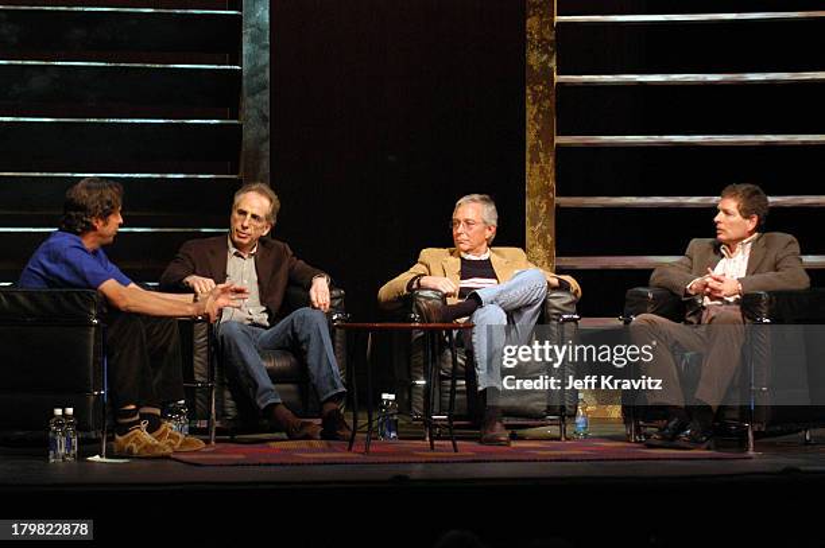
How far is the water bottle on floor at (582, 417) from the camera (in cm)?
1221.6
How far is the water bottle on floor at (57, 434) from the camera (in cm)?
987.9
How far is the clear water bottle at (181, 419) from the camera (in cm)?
1160.0
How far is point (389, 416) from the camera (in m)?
11.98
